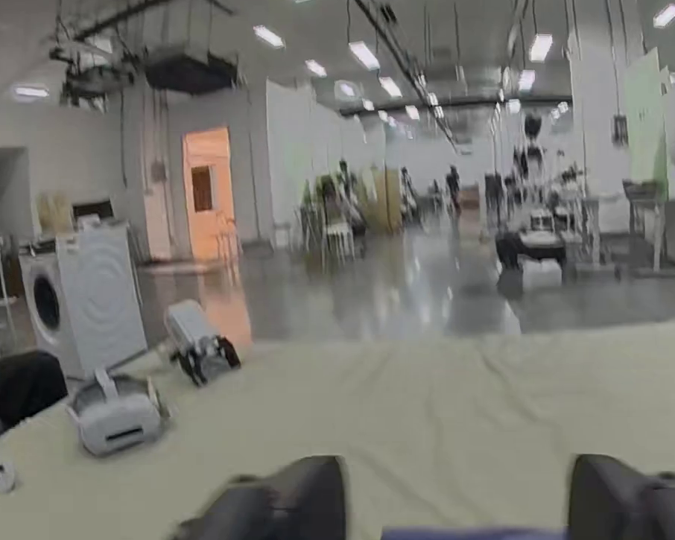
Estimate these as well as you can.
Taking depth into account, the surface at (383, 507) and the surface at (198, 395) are 568 mm apart.
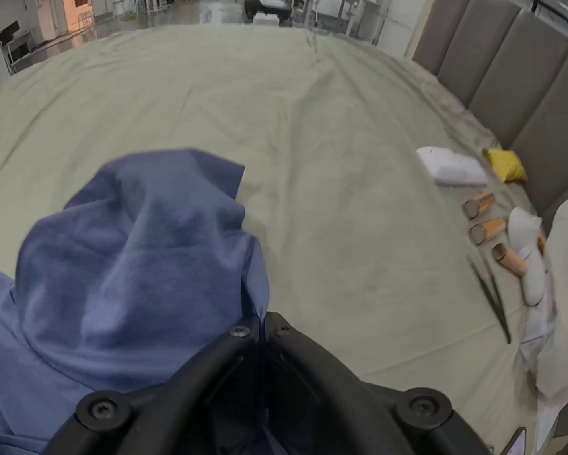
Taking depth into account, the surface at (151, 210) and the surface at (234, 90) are 199 mm apart.
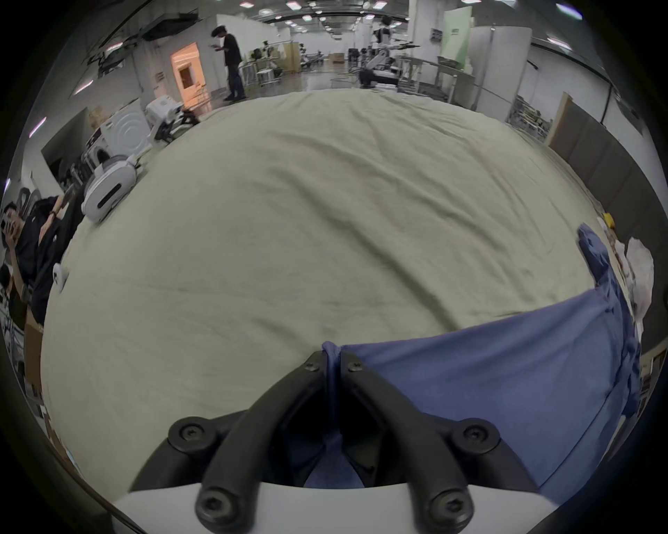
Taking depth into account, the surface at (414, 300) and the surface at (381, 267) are 34 mm apart.
